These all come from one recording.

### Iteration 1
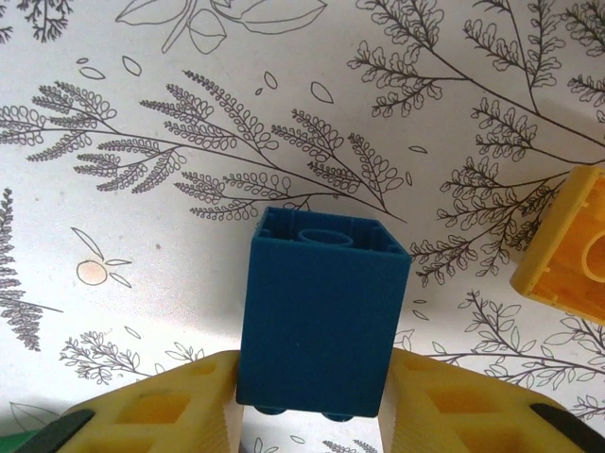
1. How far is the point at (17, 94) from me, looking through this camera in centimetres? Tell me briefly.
Somewhere near 9 centimetres.
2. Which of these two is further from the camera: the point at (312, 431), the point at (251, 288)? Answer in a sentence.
The point at (312, 431) sits farther back.
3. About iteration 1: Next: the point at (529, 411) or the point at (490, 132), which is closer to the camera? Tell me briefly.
Should be the point at (529, 411).
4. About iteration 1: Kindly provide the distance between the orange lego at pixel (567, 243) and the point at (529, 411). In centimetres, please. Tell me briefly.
Approximately 4 centimetres.

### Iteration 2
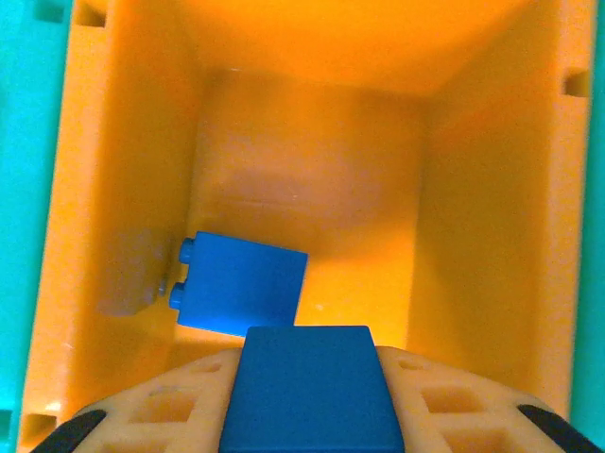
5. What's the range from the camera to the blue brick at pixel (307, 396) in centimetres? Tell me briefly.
Around 7 centimetres.
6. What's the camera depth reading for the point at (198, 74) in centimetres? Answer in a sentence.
I'd estimate 14 centimetres.

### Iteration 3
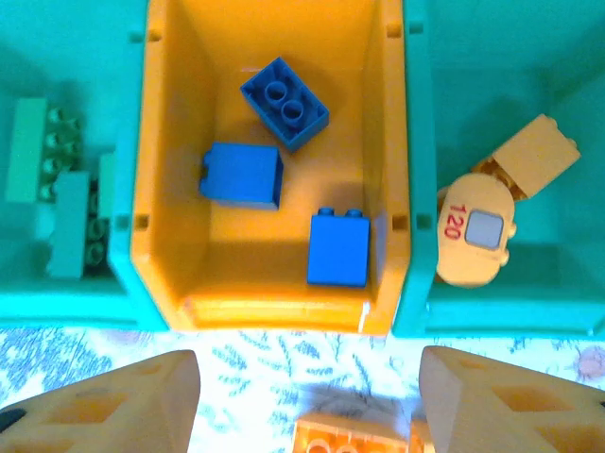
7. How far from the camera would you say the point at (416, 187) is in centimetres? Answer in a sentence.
The camera is 16 centimetres from the point at (416, 187).
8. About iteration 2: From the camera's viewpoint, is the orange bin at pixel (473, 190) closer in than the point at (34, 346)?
No.
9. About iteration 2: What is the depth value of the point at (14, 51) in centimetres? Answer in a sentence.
Its depth is about 8 centimetres.
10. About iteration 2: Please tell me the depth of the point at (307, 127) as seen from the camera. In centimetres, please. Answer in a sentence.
I'd estimate 16 centimetres.
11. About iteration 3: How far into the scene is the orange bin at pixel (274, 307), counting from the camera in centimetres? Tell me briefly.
Roughly 19 centimetres from the viewpoint.
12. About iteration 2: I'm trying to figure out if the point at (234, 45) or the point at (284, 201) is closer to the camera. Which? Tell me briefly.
Looks like the point at (234, 45).
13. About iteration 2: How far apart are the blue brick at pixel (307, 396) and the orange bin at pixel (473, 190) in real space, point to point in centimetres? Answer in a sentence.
They're about 9 centimetres apart.
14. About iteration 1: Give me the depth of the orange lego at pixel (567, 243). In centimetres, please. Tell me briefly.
Depth: 8 centimetres.
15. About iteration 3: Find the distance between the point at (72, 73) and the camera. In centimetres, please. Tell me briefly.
24 centimetres.
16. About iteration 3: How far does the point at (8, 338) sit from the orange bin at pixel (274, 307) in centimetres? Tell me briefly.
Approximately 19 centimetres.
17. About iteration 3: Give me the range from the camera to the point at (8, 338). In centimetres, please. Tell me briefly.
Depth: 24 centimetres.
